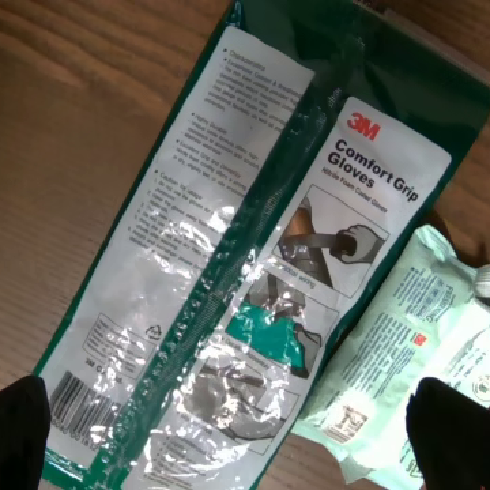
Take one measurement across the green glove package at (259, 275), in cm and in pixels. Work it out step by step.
Physical size ≈ 12.8 cm
Endpoints: (129, 194), (343, 328)
Size in pixels = √((343 − 129)² + (328 − 194)²) = 252 px
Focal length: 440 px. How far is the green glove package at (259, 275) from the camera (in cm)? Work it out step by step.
Depth = focal length × physical size / size in pixels = 440 × 12.8 / 252 = 22.3 cm
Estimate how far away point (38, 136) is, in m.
0.234
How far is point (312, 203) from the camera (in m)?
0.213
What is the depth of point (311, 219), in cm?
21.4
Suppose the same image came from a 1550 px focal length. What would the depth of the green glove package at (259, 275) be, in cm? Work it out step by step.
Depth = focal length × physical size / size in pixels = 1550 × 12.8 / 252 = 78.7 cm
